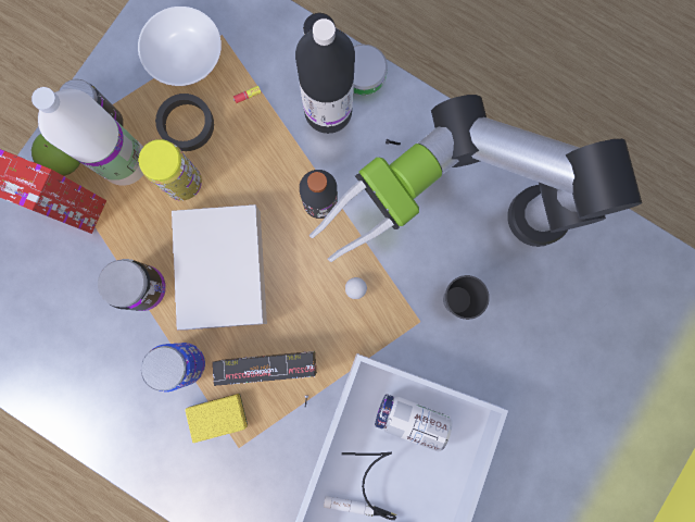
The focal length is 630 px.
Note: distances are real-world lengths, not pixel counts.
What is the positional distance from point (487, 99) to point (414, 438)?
1.44 m

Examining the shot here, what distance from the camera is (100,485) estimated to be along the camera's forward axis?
78.41 inches

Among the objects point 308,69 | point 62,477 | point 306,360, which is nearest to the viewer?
point 308,69

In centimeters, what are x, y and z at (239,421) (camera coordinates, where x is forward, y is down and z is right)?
(106.1, 26.9, -18.2)

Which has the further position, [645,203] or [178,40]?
[645,203]

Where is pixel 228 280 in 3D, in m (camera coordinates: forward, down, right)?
(1.056, 0.032, -0.199)

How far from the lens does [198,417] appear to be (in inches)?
41.78

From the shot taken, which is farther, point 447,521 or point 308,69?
point 447,521

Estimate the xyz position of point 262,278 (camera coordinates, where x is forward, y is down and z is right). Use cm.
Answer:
(108.7, 3.1, -14.7)

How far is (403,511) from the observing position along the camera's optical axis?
3.527 feet

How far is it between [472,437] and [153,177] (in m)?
0.68

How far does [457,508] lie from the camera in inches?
42.39

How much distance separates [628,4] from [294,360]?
1897 mm

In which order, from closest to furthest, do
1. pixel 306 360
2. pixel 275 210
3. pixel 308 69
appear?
pixel 308 69, pixel 306 360, pixel 275 210

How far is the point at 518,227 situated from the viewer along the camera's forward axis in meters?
1.10

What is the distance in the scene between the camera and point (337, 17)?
2.17 meters

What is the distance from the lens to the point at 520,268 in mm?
1130

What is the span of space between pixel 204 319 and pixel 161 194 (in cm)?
25.3

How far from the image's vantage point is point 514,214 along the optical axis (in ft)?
3.62

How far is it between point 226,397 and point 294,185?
0.39m

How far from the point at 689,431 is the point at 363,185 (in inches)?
28.38

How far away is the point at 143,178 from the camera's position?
1137 mm
